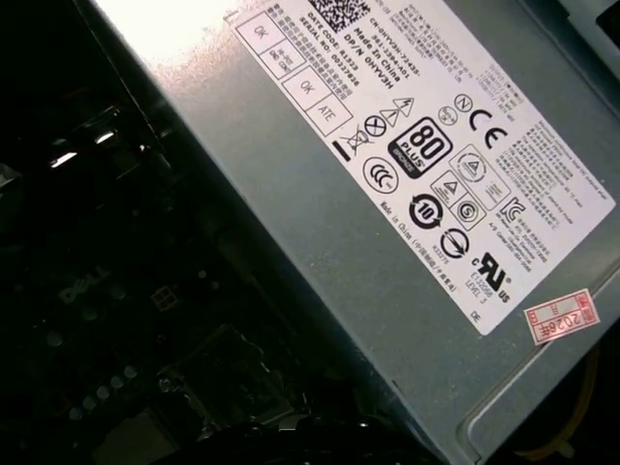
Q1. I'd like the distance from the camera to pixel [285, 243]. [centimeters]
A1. Around 6.9 centimeters.

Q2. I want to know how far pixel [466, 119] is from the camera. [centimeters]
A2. Around 7.9 centimeters.

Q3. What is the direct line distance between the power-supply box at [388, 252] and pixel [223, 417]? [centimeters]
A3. Around 16.0 centimeters.

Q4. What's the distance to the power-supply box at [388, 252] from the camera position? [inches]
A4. Around 2.8 inches.

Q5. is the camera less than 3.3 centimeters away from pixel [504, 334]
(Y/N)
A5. N.

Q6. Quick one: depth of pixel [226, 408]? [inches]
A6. Around 7.6 inches.

